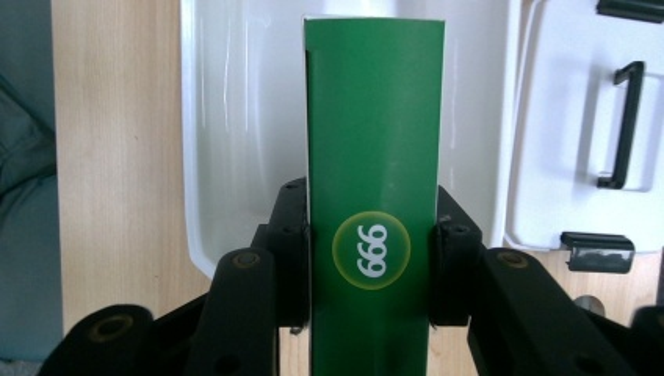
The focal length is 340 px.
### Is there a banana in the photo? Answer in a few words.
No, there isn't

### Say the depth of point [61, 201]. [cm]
28.7

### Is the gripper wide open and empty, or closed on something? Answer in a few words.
Closed on a green box

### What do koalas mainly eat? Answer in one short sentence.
Koalas mainly eat eucalyptus leaves.

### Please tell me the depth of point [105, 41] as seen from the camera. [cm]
27.7

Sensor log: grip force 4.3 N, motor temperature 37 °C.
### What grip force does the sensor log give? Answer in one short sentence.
The grip force is 4.3 N.

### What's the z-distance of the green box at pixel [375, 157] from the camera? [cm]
7.6

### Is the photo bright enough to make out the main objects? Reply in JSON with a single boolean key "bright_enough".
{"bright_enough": true}

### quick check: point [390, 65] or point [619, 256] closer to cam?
point [390, 65]

